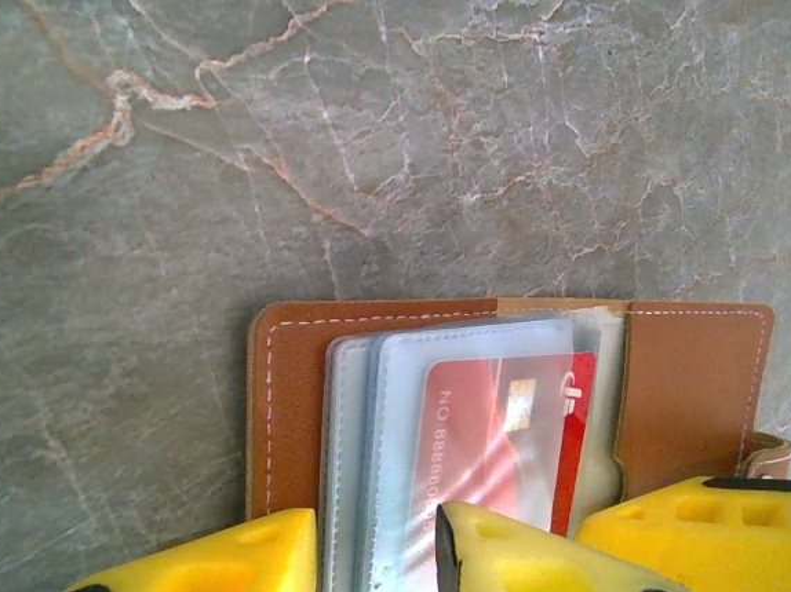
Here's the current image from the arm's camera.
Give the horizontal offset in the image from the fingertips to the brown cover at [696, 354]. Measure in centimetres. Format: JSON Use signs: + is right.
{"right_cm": 8.7}
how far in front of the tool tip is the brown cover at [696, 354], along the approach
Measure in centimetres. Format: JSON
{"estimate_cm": 6.1}
